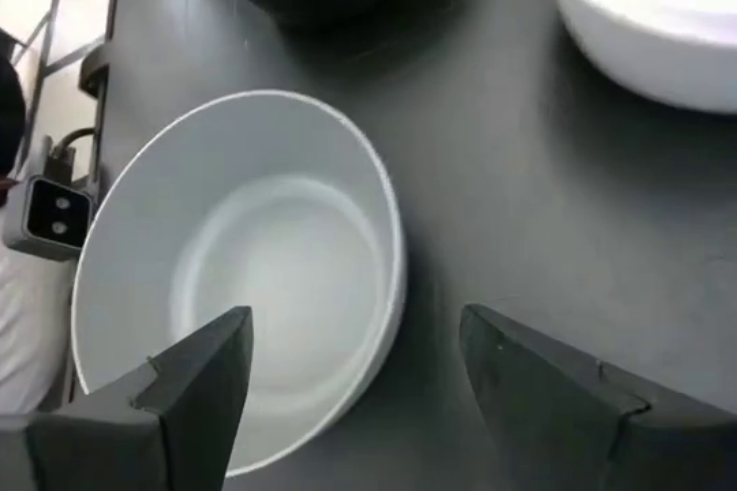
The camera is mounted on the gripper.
how far in front of the tool tip is the white bowl at 668,45, along the approach
5.0 centimeters
What horizontal-and-vertical displacement aligns the gripper with the white bowl at 668,45?
9.7 centimeters to the right, 6.7 centimeters up
